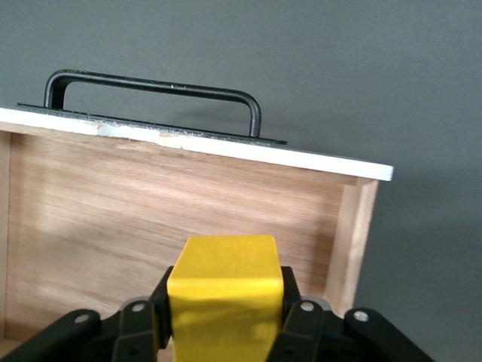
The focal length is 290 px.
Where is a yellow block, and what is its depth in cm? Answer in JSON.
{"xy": [224, 283], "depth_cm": 11.9}
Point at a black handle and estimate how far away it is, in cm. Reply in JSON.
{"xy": [57, 83], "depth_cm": 21.8}
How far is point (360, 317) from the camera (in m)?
0.106
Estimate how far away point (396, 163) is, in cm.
33.4
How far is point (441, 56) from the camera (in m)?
0.306
